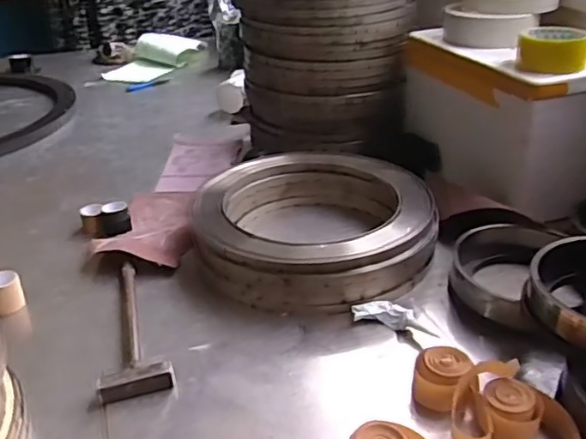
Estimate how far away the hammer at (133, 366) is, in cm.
67.4
